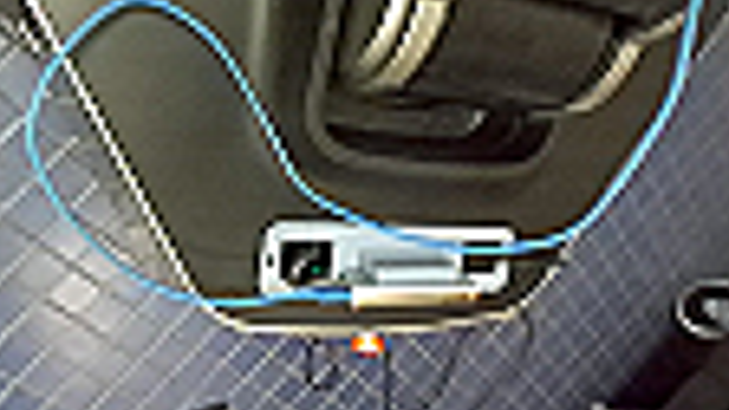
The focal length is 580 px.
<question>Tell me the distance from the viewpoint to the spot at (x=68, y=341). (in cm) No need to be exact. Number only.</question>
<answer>69</answer>
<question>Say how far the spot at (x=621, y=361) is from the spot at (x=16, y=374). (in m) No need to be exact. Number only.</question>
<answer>1.16</answer>
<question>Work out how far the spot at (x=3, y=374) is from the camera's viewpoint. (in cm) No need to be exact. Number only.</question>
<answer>66</answer>
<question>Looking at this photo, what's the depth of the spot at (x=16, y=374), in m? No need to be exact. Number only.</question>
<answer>0.67</answer>
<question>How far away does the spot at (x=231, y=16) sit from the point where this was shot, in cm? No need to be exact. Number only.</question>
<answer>34</answer>
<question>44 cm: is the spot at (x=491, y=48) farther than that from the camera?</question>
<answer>No</answer>
